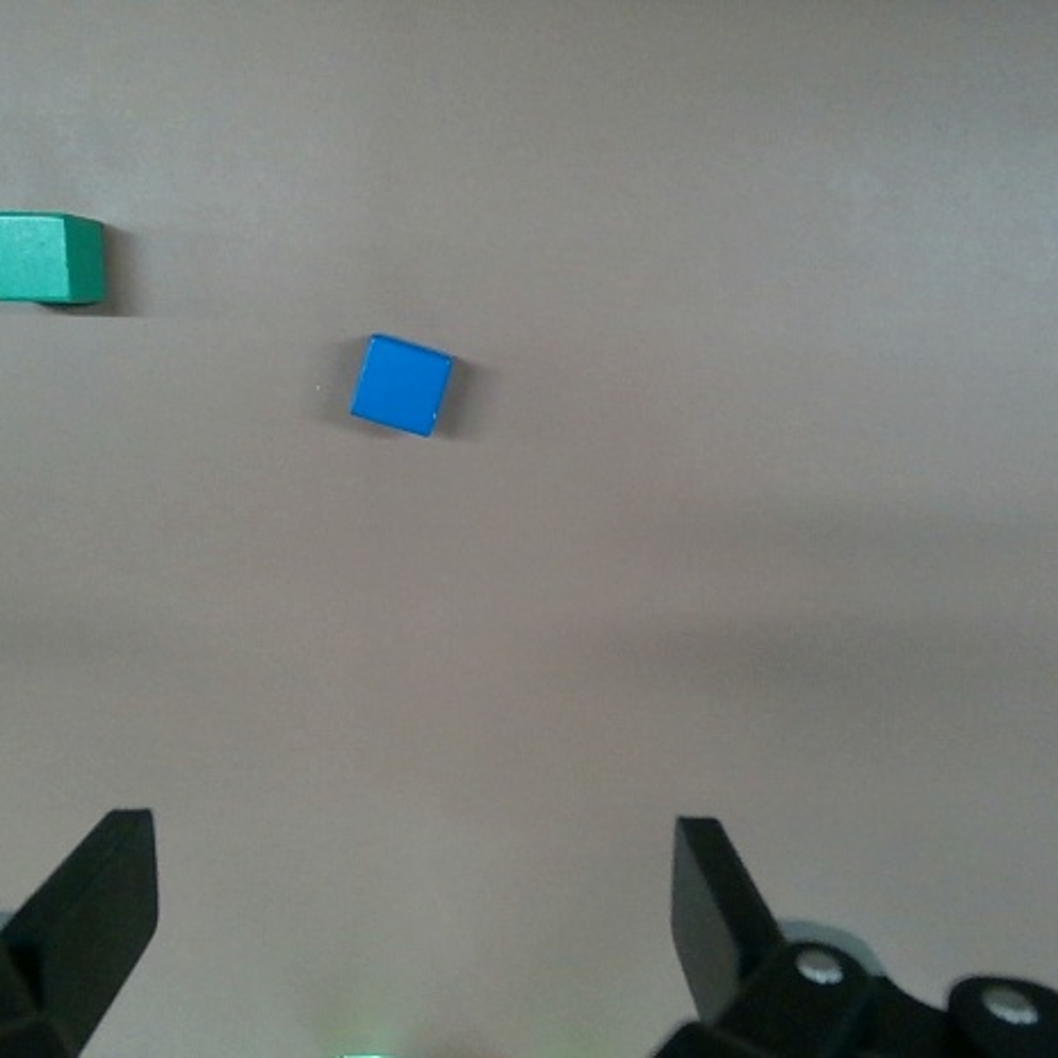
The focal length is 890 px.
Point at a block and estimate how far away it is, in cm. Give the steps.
Position in the image: (44, 258)
Endpoints: (42, 213), (42, 302)
Size in the image = 302 − 213 = 89 px
True size ≈ 4.9 cm
Depth = focal length × true size ÷ size in the image = 890 × 4.9 ÷ 89 = 49.0 cm
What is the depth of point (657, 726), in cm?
62.2
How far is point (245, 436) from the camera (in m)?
0.575
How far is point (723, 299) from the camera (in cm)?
55.8
